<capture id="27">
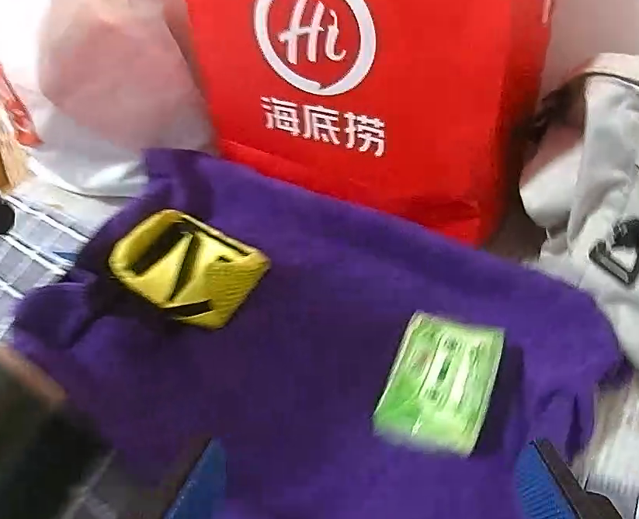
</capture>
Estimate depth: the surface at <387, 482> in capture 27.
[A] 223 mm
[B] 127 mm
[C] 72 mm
[A]
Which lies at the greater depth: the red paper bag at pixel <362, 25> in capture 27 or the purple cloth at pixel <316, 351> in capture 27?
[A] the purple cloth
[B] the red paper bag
[A]
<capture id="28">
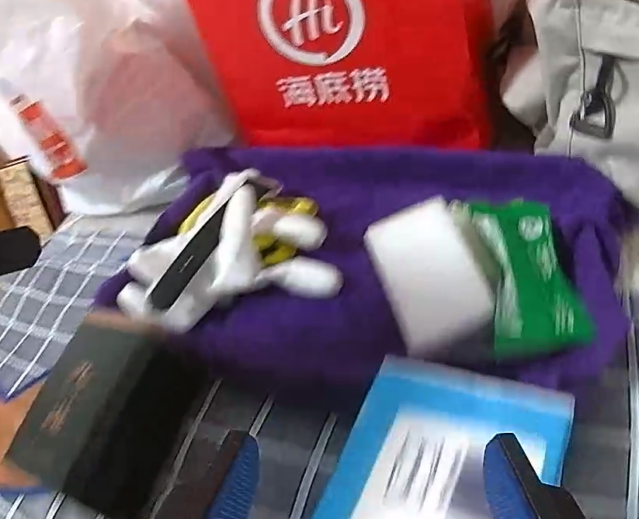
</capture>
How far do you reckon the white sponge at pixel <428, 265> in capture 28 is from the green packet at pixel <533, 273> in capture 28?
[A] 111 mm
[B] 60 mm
[B]
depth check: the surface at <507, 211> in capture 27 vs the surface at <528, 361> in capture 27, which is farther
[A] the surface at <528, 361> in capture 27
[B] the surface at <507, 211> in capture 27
[B]
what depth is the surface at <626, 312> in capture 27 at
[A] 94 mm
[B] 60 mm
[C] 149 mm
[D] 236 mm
[D]
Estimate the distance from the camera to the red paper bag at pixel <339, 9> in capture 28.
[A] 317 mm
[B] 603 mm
[A]
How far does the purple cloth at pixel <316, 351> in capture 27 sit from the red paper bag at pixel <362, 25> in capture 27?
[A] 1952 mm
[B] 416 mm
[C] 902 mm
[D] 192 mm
[D]
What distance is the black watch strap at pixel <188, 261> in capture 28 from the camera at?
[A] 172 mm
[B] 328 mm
[B]
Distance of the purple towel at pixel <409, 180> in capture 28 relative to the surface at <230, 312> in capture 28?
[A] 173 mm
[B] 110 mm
[A]
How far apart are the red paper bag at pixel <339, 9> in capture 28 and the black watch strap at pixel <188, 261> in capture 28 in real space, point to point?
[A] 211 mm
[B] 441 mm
[A]
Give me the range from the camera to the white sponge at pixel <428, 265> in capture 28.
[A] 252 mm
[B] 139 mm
[A]
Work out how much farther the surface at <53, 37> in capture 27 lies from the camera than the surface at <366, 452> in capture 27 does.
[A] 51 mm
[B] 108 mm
[A]
